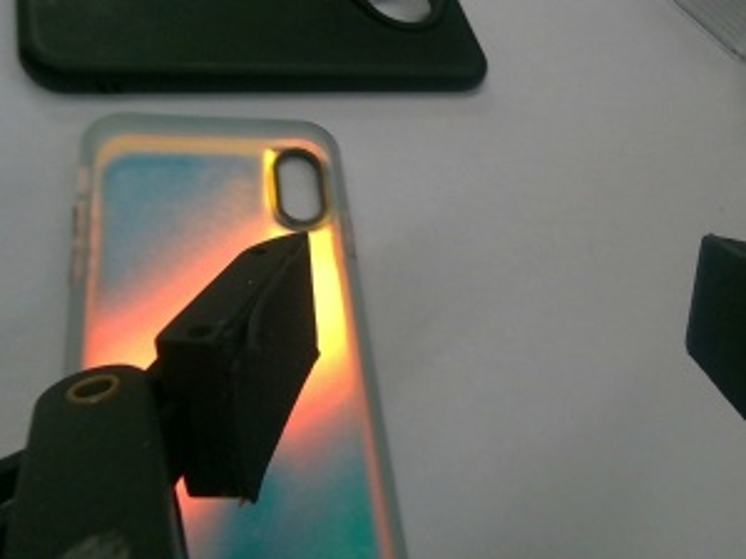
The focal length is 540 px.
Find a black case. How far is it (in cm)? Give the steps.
Location: (232, 26)
Edges: (18, 27), (471, 27)
Apparent size = 471 − 18 = 453 px
Physical size ≈ 16.1 cm
Distance = focal length × physical size / apparent size = 540 × 16.1 / 453 = 19.2 cm
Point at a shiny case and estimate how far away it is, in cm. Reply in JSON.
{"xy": [167, 267], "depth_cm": 15.3}
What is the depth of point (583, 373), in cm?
18.5
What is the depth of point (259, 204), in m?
0.17
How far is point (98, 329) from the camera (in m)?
0.14
